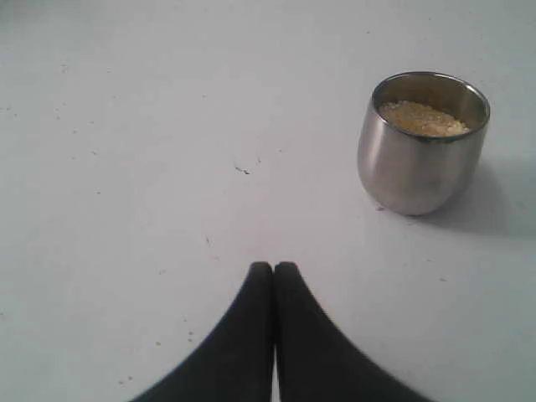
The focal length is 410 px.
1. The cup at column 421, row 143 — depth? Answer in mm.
222 mm
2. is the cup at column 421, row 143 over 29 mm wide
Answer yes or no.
yes
